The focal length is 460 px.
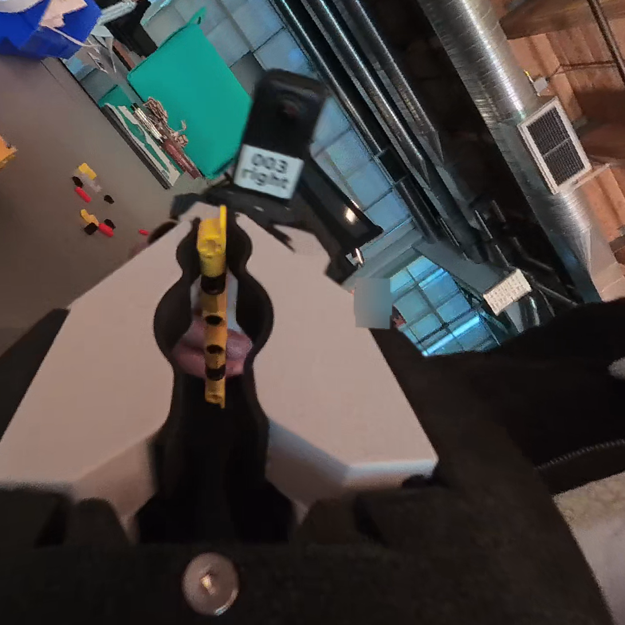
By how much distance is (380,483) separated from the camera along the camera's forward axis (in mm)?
70

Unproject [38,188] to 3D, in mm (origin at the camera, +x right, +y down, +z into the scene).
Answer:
(-203, -91, 296)

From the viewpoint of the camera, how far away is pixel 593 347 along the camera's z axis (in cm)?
41.7

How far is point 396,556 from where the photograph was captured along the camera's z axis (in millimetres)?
59

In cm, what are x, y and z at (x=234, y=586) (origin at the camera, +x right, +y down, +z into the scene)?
(-1.0, 3.0, 5.4)

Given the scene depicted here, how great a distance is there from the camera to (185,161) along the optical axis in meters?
1.117

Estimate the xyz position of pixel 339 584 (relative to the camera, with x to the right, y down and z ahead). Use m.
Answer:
(0.002, 0.029, 0.055)

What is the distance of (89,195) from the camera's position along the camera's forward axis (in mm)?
368

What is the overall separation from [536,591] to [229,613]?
0.035m

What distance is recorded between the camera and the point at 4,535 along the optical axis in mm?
54

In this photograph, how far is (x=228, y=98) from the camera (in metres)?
1.296

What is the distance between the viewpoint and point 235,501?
25.3 centimetres

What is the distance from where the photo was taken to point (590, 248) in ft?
14.260
